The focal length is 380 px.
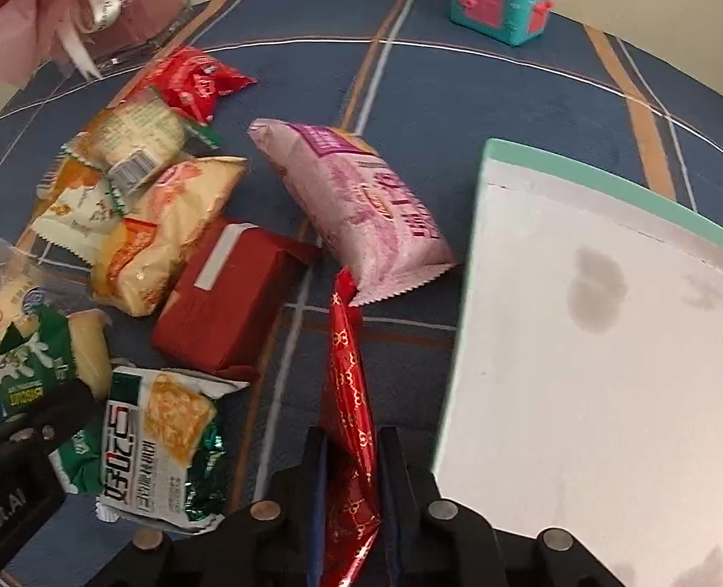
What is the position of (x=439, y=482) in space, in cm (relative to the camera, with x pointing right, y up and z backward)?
(3.1, -7.1, -13.0)

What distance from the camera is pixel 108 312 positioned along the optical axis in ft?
0.55

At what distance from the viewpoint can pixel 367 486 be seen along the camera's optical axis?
0.316 ft

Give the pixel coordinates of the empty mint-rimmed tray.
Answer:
[647, 380]

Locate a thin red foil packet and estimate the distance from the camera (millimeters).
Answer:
(349,443), 103 millimeters

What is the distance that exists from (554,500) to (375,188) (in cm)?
14.5

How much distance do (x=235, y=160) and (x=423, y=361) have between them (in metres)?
0.13

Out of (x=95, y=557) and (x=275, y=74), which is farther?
(x=275, y=74)

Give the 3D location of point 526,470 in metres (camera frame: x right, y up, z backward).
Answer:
(0.067, -0.068, -0.128)

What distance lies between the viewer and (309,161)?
147mm

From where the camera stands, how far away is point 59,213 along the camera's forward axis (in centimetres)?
15.8

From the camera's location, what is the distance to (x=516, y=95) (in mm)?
217

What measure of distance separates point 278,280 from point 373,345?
0.155ft

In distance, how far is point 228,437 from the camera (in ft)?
0.47

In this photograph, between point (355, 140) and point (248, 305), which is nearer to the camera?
point (248, 305)

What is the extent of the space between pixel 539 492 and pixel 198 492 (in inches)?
5.22

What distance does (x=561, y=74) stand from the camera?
23.1 cm

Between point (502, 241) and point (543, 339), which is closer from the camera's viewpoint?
point (543, 339)

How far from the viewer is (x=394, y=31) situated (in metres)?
0.26
